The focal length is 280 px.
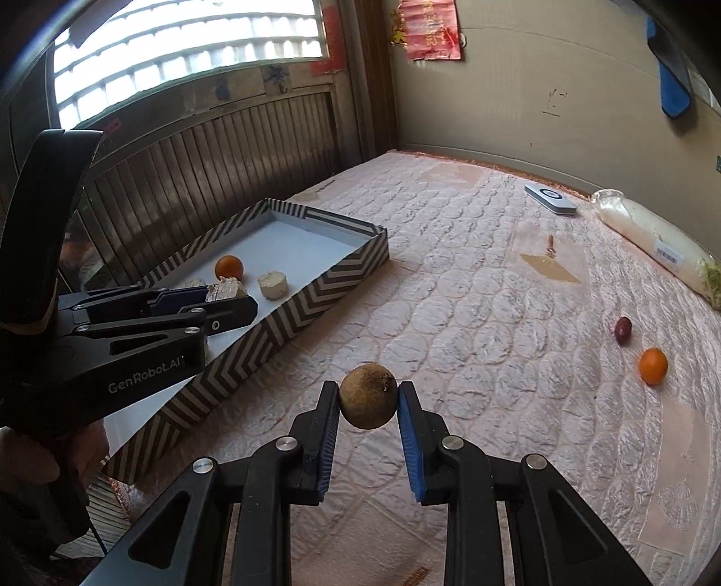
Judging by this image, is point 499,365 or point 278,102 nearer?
point 499,365

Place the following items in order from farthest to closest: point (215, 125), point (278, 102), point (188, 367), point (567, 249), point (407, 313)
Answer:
point (278, 102) > point (215, 125) > point (567, 249) > point (407, 313) > point (188, 367)

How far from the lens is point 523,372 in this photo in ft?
0.572

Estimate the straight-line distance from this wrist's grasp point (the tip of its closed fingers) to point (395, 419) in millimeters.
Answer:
49

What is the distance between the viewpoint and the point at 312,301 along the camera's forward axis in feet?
0.720

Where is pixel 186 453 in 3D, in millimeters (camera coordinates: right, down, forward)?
(-130, 98, 158)

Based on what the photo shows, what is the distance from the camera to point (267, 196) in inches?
21.55

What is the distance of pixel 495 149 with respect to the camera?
1.980ft

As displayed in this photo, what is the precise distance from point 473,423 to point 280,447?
13.0 cm

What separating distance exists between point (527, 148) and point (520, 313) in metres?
0.642

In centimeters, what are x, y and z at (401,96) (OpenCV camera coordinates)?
(11.9, -68.5, 63.9)

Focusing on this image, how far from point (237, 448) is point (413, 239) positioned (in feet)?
0.892

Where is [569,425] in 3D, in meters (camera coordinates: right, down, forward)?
(0.141, 0.072, 0.140)

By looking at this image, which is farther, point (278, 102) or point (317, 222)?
point (278, 102)

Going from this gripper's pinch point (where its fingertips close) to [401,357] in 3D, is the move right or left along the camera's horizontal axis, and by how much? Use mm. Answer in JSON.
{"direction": "right", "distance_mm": 27}

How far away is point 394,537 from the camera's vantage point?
0.117 m

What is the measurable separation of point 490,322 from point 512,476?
6.64 inches

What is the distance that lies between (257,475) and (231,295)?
130 millimetres

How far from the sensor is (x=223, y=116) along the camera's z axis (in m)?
0.371

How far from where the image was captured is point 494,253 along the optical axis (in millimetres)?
276

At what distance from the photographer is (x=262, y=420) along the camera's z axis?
175 millimetres

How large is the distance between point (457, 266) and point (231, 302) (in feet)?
0.701

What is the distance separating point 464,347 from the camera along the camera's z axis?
0.198m

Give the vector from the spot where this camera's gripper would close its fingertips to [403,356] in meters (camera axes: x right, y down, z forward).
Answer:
(0.029, -0.010, 0.071)

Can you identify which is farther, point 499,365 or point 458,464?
point 499,365

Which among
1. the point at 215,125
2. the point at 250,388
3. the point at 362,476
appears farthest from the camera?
the point at 215,125

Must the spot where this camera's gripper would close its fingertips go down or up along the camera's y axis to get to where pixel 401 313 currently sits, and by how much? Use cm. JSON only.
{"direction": "up", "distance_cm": 4.2}
